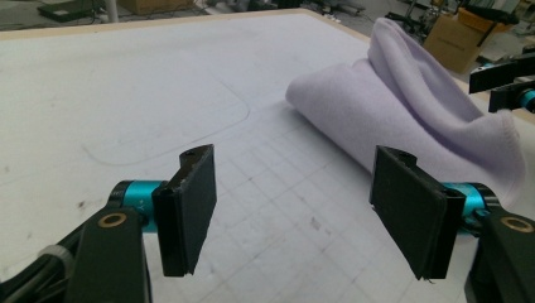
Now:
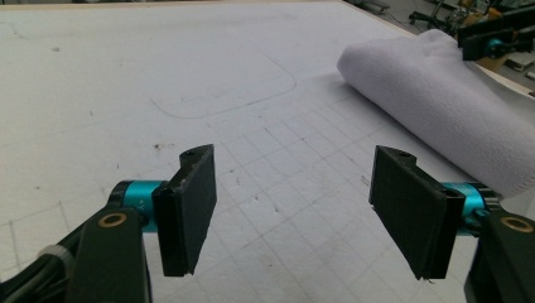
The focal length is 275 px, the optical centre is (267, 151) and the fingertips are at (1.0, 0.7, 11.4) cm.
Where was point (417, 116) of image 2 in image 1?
[371, 145]
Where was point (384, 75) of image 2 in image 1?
[331, 104]
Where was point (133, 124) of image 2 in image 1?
[56, 178]
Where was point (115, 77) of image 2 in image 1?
[44, 121]
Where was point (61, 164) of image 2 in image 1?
out of view
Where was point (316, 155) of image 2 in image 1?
[263, 198]
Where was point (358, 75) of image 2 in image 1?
[306, 105]
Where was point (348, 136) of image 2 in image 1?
[301, 171]
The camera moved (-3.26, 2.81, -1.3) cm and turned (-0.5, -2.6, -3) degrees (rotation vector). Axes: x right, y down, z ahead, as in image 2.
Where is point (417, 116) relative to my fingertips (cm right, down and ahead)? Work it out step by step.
Same point in image 1: (371, 145)
Lens distortion: small
Corrected for the turn = (371, 145) rotated by (0.5, 2.6, 3) degrees = (386, 148)
Parallax in y = 148 − 116 = 32 px
Pixels from centre = 148 − 151 = -3 px
Depth = (focal length × move down − pixels from centre × move ahead) / parallax = (275 × 2.81 − (-3) × (-1.3)) / 32 = (772.75 − 3.9) / 32 = 768.85 / 32 = 24.0 cm
Right of the camera = (x − centre x) × depth / focal length = (417 − 267) × 24.0 / 275 = 13.1 cm
Down from the camera = (y − centre y) × depth / focal length = (116 − 151) × 24.0 / 275 = -3.1 cm
Offset = (right, down, depth) − fingertips = (13.1, -3.1, 24.0) − (1.0, 0.7, 11.4) = (12.1, -3.8, 12.6) cm
Between the fingers? no
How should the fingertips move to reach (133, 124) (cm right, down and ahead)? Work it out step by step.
Same point in image 1: (56, 178)
Lens distortion: small
Corrected for the turn = (56, 178) rotated by (0.5, 2.6, 3) degrees = (74, 164)
Parallax in x = 74 − 133 = -59 px
Pixels from centre = 74 − 267 = -193 px
Depth = (focal length × move right − pixels from centre × move ahead) / parallax = (275 × (-3.26) − (-193) × (-1.3)) / (-59) = (-896.5 − 250.9) / (-59) = -1147.4 / (-59) = 19.4 cm
Right of the camera = (x − centre x) × depth / focal length = (133 − 267) × 19.4 / 275 = -9.5 cm
Down from the camera = (y − centre y) × depth / focal length = (124 − 151) × 19.4 / 275 = -1.9 cm
Offset = (right, down, depth) − fingertips = (-9.5, -1.9, 19.4) − (1.0, 0.7, 11.4) = (-10.5, -2.6, 8.0) cm
Between the fingers? no
